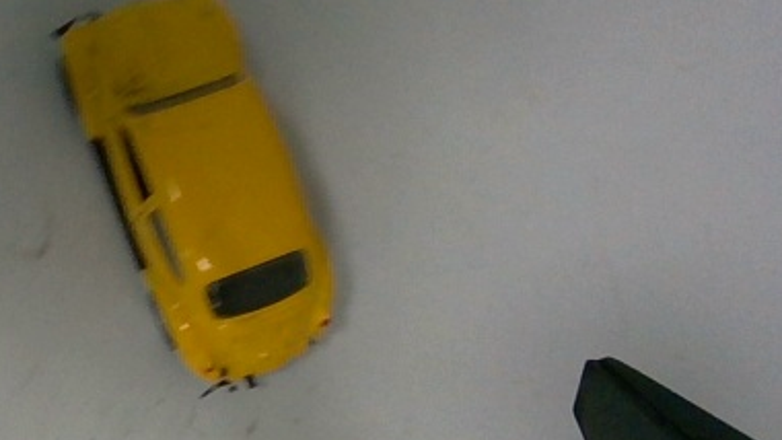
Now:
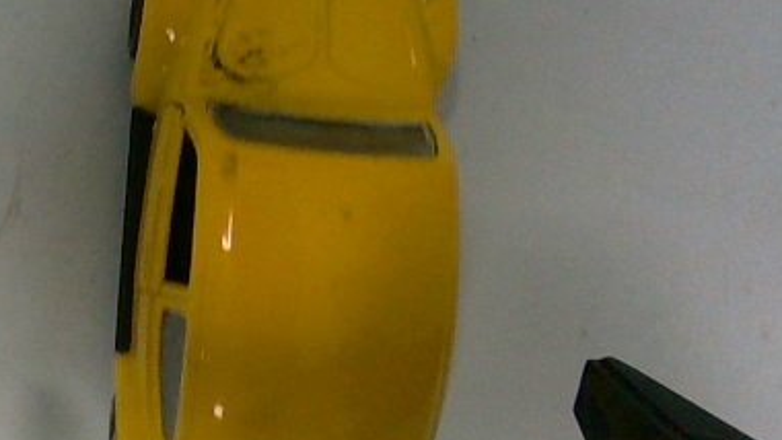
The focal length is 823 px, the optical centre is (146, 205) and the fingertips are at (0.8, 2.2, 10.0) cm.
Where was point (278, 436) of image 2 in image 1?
[230, 232]
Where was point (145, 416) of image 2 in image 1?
[166, 282]
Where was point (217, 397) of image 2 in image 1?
[190, 232]
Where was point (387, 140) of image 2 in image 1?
[217, 86]
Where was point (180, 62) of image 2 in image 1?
[103, 100]
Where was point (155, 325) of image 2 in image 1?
[148, 226]
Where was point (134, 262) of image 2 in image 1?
[124, 212]
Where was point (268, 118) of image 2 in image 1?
[155, 102]
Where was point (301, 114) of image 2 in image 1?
[170, 93]
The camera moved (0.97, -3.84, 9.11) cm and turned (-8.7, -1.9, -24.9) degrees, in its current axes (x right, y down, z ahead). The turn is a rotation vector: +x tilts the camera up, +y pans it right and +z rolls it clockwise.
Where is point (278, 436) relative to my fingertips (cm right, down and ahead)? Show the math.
Same point in image 1: (230, 232)
Lens distortion: small
With the camera's turn undone = (230, 232) rotated by (8.7, 1.9, 24.9) degrees = (265, 149)
Disparity in y = 149 - 436 = -287 px
Pixels from centre = 149 - 205 = -56 px
Depth = (focal length · move down - pixels from centre · move ahead) / disparity = (823 · (-3.84) - (-56) · 9.11) / (-287) = (-3160.32 - (-510.16)) / (-287) = -2650.16 / (-287) = 9.2 cm
Right of the camera = (x - centre x) · depth / focal length = (278 - 146) · 9.2 / 823 = 1.5 cm
Down from the camera = (y - centre y) · depth / focal length = (436 - 205) · 9.2 / 823 = 2.6 cm
Offset = (right, down, depth) - fingertips = (1.5, 2.6, 9.2) - (0.8, 2.2, 10.0) = (0.7, 0.4, -0.8) cm
Between the fingers? yes
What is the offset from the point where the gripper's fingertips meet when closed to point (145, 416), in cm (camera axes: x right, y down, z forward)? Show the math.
Same point in image 1: (166, 282)
Lens distortion: small
With the camera's turn undone = (166, 282) rotated by (8.7, 1.9, 24.9) degrees = (185, 168)
Disparity in y = 168 - 416 = -248 px
Pixels from centre = 168 - 205 = -37 px
Depth = (focal length · move down - pixels from centre · move ahead) / disparity = (823 · (-3.84) - (-37) · 9.11) / (-248) = (-3160.32 - (-337.07)) / (-248) = -2823.25 / (-248) = 11.4 cm
Right of the camera = (x - centre x) · depth / focal length = (145 - 146) · 11.4 / 823 = 0.0 cm
Down from the camera = (y - centre y) · depth / focal length = (416 - 205) · 11.4 / 823 = 2.9 cm
Offset = (right, down, depth) - fingertips = (0.0, 2.9, 11.4) - (0.8, 2.2, 10.0) = (-0.8, 0.7, 1.4) cm
Between the fingers? maybe
